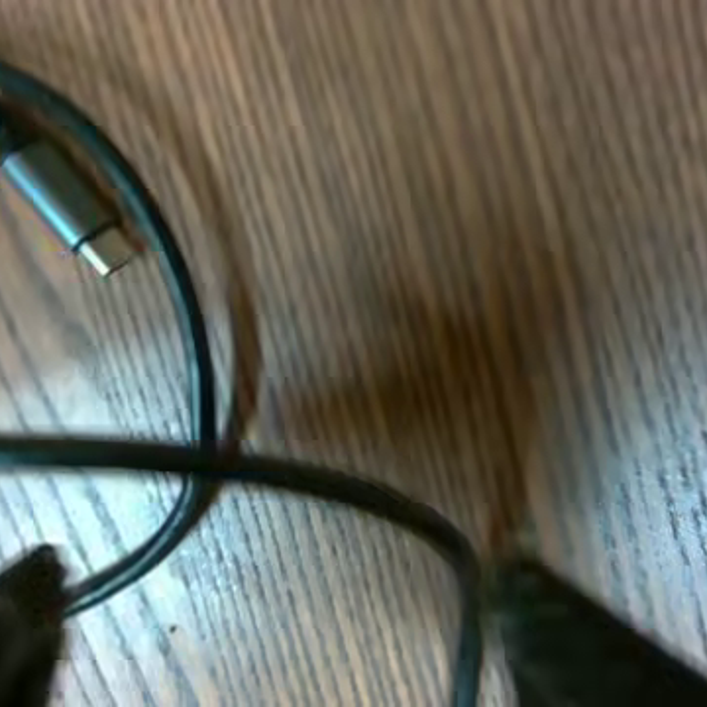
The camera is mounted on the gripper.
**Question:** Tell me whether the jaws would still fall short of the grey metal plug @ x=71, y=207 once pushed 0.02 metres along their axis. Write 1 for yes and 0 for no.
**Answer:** 1

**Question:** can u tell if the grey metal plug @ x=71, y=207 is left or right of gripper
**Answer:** Left.

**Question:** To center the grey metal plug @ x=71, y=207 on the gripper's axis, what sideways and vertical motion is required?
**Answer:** Left 0.040 metres; up 0.044 metres.

